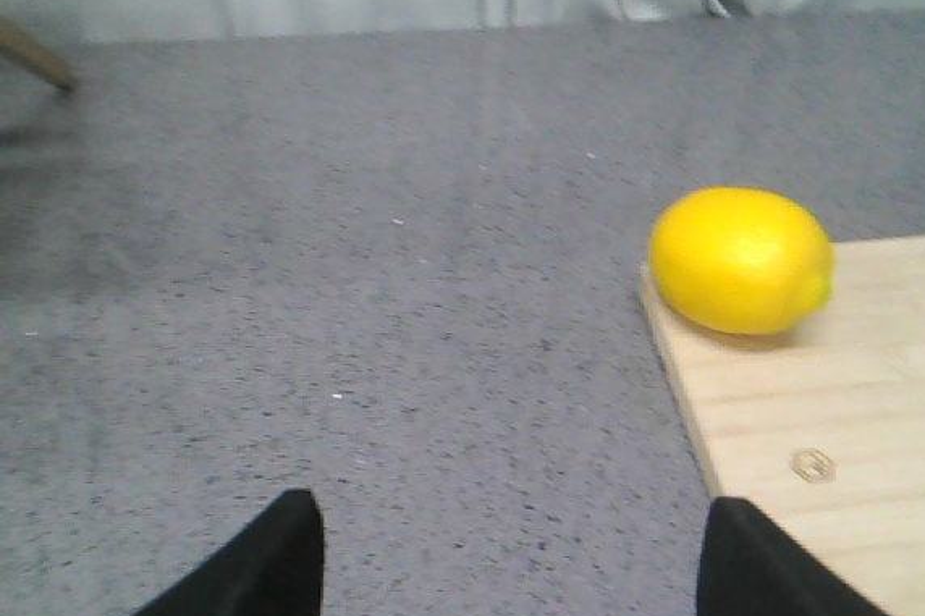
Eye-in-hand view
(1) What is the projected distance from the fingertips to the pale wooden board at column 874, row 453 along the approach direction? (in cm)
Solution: Projected onto the approach axis, the distance from the fingertips to the pale wooden board at column 874, row 453 comes to 19.5cm.
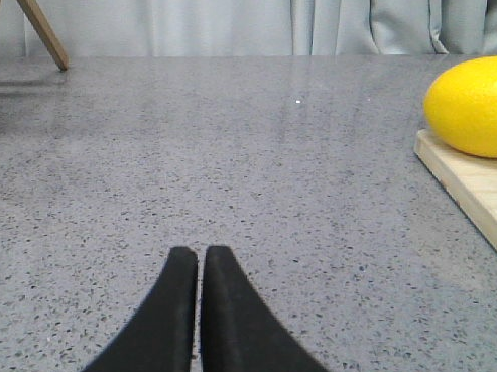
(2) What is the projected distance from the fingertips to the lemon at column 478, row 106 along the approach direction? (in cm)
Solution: Projected onto the approach axis, the distance from the fingertips to the lemon at column 478, row 106 comes to 19.5cm.
